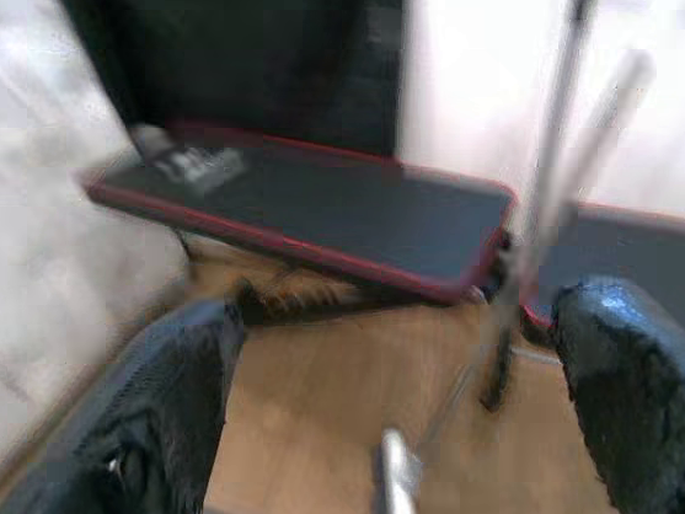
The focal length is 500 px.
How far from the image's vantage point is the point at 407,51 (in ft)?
2.952

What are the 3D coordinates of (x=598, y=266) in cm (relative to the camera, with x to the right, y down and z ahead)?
(30.5, 1.1, 59.1)

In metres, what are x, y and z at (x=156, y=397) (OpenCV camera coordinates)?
(-0.029, 0.022, 0.077)

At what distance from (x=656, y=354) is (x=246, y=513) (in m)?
0.930

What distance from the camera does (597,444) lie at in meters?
0.088

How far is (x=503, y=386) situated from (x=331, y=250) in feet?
1.686

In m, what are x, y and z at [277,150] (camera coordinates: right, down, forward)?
(-0.116, -0.191, 0.893)

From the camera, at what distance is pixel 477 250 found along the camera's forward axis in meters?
0.638

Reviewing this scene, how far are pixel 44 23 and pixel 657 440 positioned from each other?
1.157 metres

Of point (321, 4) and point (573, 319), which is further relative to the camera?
point (321, 4)

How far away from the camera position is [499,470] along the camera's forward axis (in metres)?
0.883

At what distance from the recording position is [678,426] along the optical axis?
67mm

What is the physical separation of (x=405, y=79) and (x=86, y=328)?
2.682 feet

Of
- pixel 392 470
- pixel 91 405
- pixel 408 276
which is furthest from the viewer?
pixel 392 470

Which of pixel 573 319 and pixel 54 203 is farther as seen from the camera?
pixel 54 203

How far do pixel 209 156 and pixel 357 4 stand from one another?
0.366 meters

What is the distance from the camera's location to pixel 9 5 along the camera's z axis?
88.0 centimetres

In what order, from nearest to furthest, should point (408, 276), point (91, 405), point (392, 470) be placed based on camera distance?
point (91, 405), point (408, 276), point (392, 470)

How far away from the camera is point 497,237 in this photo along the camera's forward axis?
0.668 m

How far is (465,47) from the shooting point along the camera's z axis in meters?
0.880

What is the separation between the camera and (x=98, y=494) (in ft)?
0.278

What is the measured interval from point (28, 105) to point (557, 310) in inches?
41.98

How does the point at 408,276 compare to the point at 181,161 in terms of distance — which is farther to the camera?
the point at 181,161
